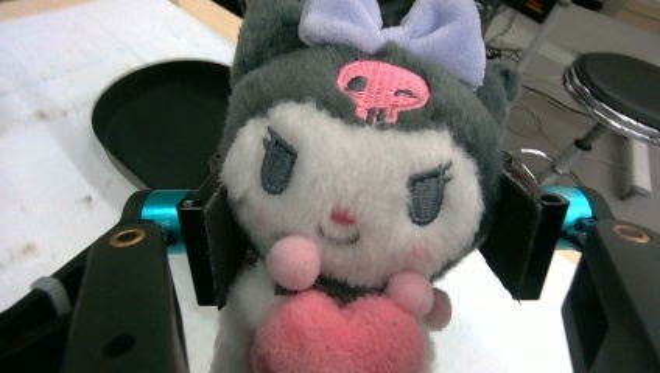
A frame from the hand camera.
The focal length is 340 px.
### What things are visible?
Plush toy, gripper jaws, dark pan or tray, white work surface, stool, cables.

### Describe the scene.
A plush toy with a dark grey hood, a white face and a pink heart is held between the black jaws of a gripper. Behind it are a white work surface with a dark, rounded pan or tray on it. A stool with a black seat stands in the background on the right.

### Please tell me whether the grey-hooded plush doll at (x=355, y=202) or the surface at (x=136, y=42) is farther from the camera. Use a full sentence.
Given the grey-hooded plush doll at (x=355, y=202) and the surface at (x=136, y=42), the farther one from the lens is the surface at (x=136, y=42).

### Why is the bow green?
It isn't green; the bow is lavender.

